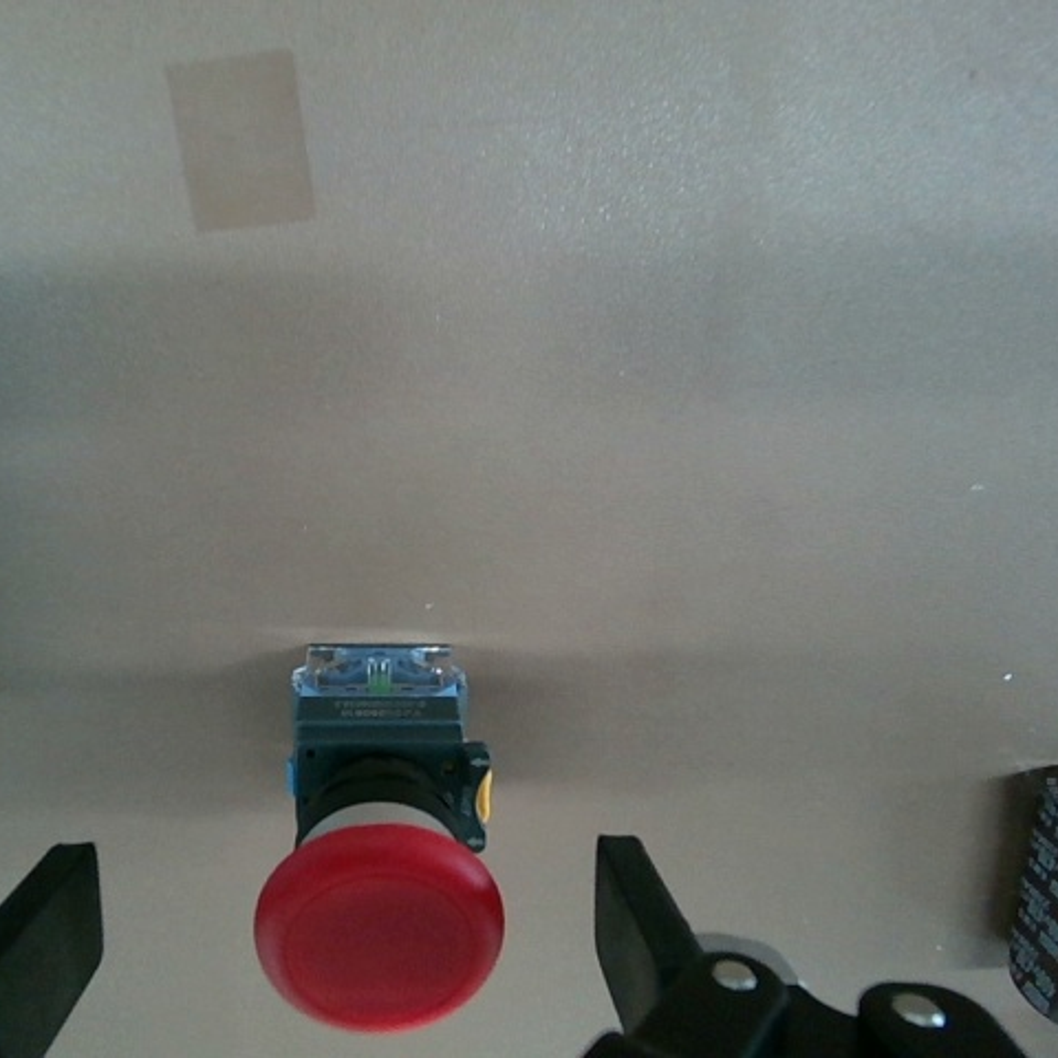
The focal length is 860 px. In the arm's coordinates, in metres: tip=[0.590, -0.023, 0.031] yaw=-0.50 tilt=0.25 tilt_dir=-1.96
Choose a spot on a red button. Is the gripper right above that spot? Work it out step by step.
Red button: pixel (380, 933)
Where the gripper would land: (352, 861)
Error right in the picture ≈ 0.006 m
Error up in the picture ≈ 0.007 m, ignoring height (the point only appears below the landing spot because of the viewpoint)
Picture right, in the arm's axes = (cos(yaw), sin(yaw)) = (cos(-0.50), sin(-0.50)) = (0.878, -0.479)
Picture up, in the arm's axes = (-sin(yaw), cos(yaw)) = (0.479, 0.878)
Move = error right × picture right + error up × picture up = 0.006 × (0.878, -0.479) + 0.007 × (0.479, 0.878) = (0.009, 0.003) m
Target = tip + move = (0.590, -0.023) + (0.009, 0.003) = (0.599, -0.020) m
Length of the move = √(0.009² + 0.003²) = 0.009 m
Lined up (within 0.02 m)? 0.009 < 0.02, so yes
